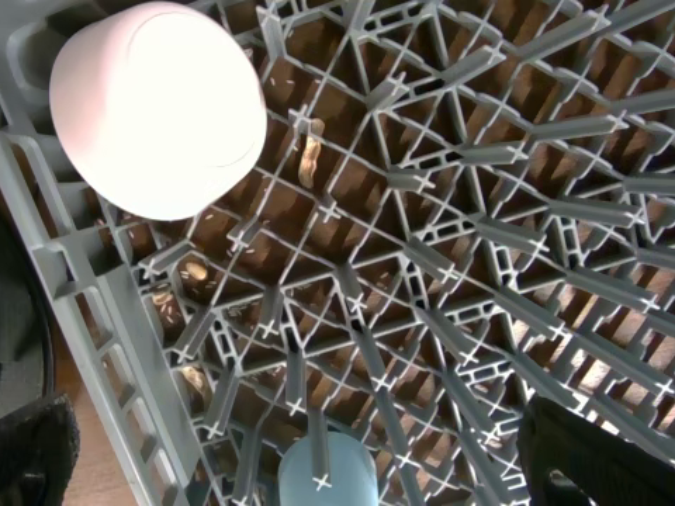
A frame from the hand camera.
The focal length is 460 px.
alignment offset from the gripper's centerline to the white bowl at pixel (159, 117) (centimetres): left 6.6, then up 3.9
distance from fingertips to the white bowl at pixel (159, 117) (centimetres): 17.5
